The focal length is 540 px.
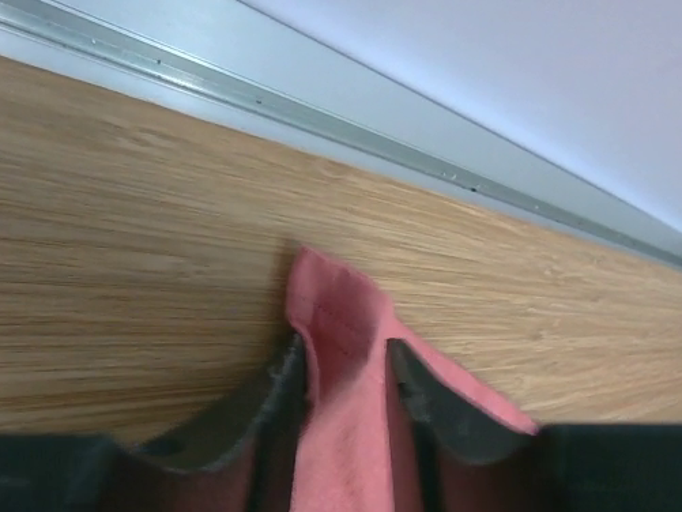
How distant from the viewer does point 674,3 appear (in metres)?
0.131

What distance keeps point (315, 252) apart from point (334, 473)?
2.45 inches

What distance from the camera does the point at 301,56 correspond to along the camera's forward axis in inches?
6.16

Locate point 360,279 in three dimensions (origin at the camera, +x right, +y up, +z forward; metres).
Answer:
(0.006, -0.007, 0.153)

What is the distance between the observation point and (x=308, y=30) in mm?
157

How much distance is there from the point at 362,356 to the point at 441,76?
9.7 centimetres

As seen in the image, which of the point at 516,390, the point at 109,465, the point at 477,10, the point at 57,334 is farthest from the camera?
the point at 516,390

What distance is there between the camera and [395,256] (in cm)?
18.0

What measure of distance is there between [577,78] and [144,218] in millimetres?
141

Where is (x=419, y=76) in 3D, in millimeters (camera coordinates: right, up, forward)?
(27, 60, 181)

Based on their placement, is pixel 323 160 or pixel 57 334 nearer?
pixel 57 334

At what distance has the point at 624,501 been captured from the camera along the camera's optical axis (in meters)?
0.031

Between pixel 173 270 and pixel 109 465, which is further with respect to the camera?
pixel 173 270

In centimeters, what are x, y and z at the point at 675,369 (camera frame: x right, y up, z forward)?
(28.0, -9.5, 43.0)

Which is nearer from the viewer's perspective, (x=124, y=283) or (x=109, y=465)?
(x=109, y=465)

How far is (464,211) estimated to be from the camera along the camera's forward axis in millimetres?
207

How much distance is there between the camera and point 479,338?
0.720 feet

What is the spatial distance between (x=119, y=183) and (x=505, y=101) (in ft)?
0.467

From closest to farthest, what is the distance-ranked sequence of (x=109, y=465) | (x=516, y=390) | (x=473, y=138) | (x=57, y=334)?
(x=109, y=465), (x=57, y=334), (x=473, y=138), (x=516, y=390)

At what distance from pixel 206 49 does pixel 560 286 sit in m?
0.209

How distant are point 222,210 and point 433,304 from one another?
9.3 cm

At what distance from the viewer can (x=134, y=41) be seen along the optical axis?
0.398 ft

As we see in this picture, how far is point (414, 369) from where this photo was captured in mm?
110
